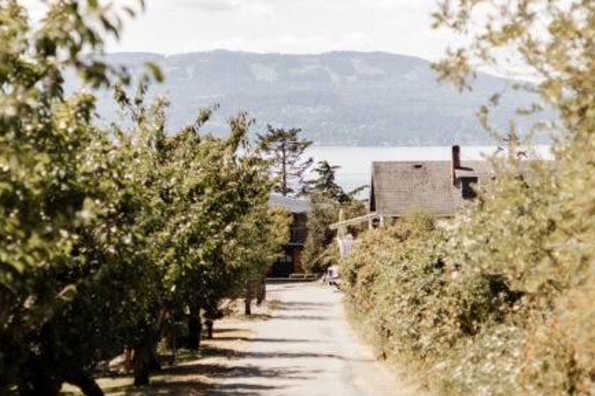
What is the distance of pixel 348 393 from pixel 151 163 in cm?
705

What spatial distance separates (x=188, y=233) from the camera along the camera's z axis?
26.5 metres

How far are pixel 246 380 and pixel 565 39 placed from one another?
841 inches

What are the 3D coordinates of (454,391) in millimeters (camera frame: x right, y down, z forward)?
(2845, 3495, 21743)

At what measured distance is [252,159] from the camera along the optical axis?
3951cm

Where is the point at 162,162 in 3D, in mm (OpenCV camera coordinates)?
(-3551, -941, 30753)

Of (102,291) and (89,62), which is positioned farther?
(102,291)

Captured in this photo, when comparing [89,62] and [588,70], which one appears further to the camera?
[588,70]

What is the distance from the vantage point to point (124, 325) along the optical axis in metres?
22.1

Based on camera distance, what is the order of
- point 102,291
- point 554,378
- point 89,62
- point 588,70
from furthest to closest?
point 102,291, point 554,378, point 588,70, point 89,62

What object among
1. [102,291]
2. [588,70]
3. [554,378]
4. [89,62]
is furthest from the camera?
[102,291]

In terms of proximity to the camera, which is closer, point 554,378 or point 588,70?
point 588,70

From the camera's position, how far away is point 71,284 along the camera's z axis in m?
18.2

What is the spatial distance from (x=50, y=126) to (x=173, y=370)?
23.5 meters

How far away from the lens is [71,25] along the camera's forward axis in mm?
7687

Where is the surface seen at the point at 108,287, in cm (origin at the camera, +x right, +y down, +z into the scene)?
(-315, 148, 1967)

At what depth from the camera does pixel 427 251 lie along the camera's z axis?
26.4 m

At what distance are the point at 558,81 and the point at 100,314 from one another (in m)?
11.1

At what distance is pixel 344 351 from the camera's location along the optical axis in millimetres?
41084

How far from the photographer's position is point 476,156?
18494 mm

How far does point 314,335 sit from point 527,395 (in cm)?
3517

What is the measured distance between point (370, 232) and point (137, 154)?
22.8 m

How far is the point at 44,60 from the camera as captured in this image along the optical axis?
8325 millimetres
